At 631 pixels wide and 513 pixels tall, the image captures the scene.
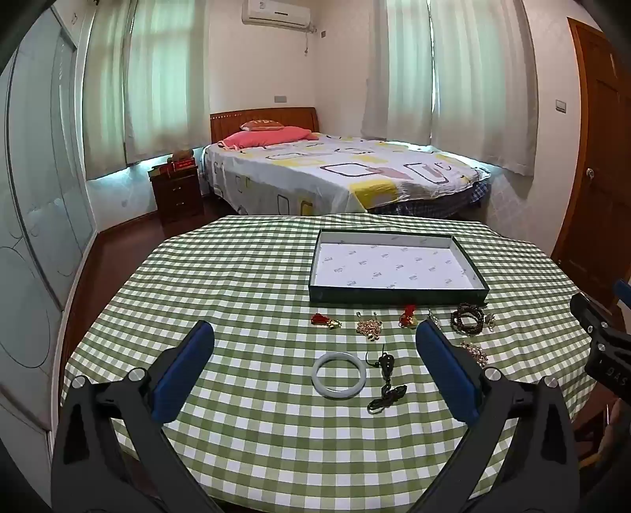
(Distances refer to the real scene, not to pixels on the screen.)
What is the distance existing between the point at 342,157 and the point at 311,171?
415 millimetres

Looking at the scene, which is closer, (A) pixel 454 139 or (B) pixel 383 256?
(B) pixel 383 256

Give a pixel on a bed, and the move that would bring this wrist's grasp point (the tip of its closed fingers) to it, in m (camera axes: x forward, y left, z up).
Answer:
[339, 174], offset (0.760, -0.092, 0.344)

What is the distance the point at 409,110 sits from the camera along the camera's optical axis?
1.705 m

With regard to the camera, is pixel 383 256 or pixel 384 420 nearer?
pixel 384 420

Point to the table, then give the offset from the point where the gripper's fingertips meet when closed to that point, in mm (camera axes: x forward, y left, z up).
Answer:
(245, 284), offset (316, 134, -21)

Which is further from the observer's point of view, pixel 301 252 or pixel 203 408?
pixel 301 252

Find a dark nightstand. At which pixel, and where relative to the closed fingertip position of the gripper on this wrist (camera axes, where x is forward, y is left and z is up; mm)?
(178, 193), offset (1774, 1248, 590)

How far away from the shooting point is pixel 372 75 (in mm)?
1796

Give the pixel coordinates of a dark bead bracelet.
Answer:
(468,318)

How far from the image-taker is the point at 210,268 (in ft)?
1.621

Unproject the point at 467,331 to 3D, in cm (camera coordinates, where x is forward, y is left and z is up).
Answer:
(32.0, -24.2, -12.2)

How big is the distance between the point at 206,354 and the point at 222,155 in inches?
76.07

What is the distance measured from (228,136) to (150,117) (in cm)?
88.4

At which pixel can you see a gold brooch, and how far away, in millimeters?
(369,328), 346 millimeters

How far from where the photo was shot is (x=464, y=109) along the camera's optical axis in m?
1.321

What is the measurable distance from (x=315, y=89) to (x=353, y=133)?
0.913 meters

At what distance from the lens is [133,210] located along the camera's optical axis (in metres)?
1.964

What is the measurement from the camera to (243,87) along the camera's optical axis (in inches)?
84.27

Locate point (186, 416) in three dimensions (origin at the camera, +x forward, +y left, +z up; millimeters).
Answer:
(218, 159, -198)

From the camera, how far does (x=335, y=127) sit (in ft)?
8.575

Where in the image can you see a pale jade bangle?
[339, 375]

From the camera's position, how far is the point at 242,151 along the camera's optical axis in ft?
5.743
